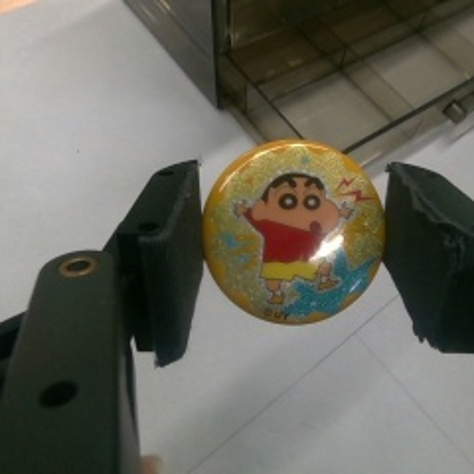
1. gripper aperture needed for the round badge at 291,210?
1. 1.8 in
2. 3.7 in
1. 1.8 in
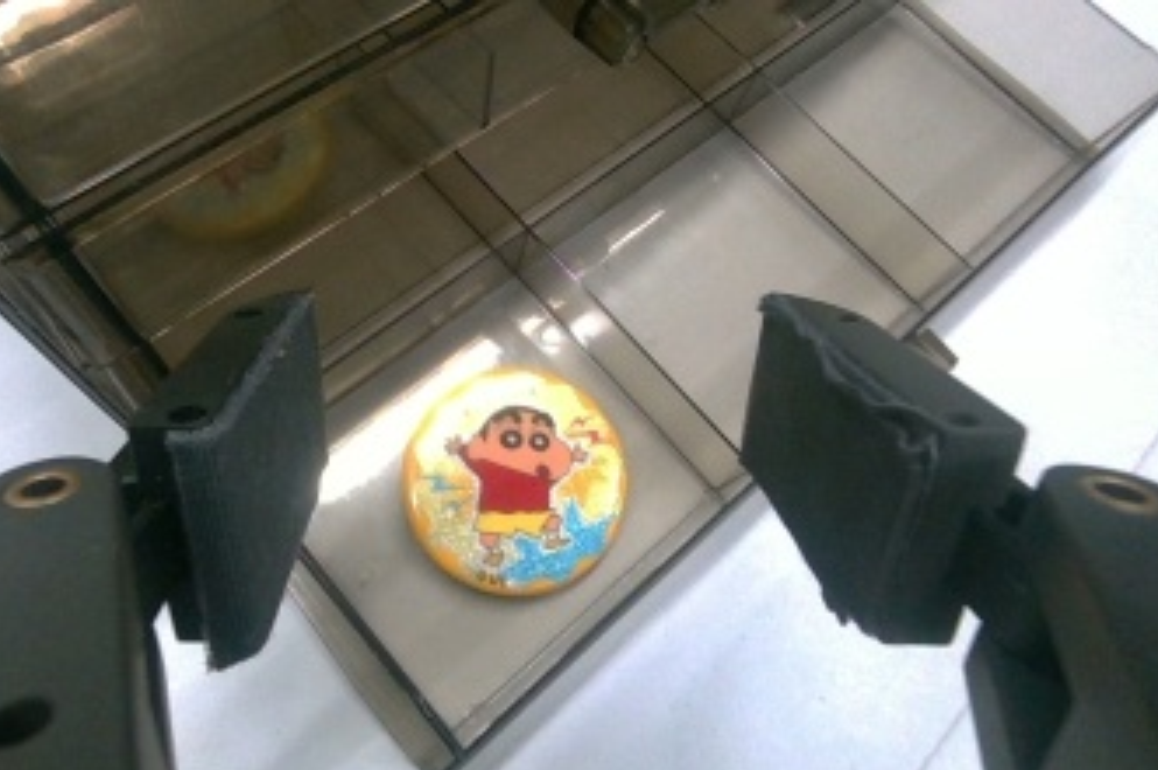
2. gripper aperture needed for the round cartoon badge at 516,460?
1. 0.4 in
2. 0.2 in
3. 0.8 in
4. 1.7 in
4. 1.7 in
